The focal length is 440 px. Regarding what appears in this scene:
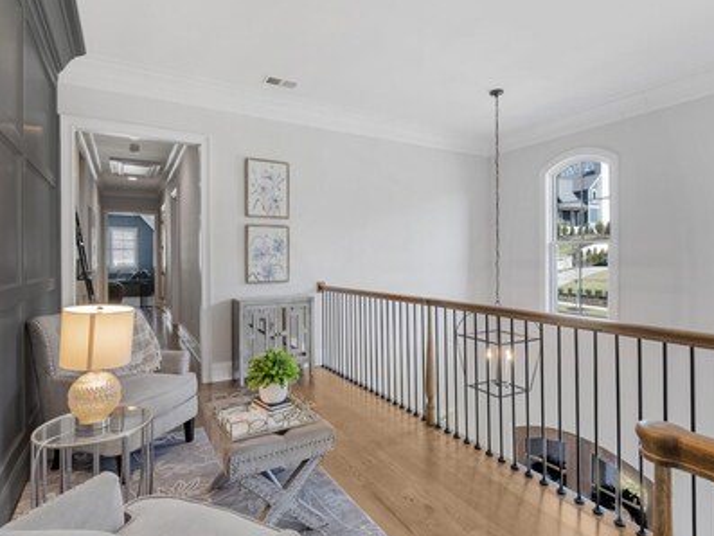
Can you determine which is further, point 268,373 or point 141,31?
point 141,31

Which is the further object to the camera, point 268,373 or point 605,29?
point 605,29

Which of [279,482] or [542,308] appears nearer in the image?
[279,482]

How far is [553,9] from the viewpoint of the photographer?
2903mm

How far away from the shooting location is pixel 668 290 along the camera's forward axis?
13.8 ft

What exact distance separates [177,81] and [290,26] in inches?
56.0

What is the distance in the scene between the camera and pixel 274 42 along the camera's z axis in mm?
3325

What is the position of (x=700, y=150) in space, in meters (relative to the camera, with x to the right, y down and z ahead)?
(3.10, -1.07, 3.95)

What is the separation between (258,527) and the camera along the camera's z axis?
4.20 ft

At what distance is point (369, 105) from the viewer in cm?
468

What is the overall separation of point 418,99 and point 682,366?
3.58 metres

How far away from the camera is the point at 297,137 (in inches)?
183

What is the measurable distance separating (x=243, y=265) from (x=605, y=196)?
3930 mm

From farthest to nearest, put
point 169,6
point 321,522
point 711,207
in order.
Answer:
point 711,207 → point 169,6 → point 321,522

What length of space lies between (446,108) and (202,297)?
10.7 ft

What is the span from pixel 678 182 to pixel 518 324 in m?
2.23

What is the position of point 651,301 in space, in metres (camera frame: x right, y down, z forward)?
(2.90, 0.32, 4.34)

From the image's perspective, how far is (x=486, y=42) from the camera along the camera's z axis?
11.0 ft

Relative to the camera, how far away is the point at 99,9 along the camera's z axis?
9.62ft

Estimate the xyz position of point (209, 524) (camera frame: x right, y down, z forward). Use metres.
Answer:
(-0.41, 0.72, 1.27)

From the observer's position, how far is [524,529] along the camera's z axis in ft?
6.64

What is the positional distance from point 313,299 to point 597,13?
334 centimetres

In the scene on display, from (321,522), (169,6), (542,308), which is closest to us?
(321,522)
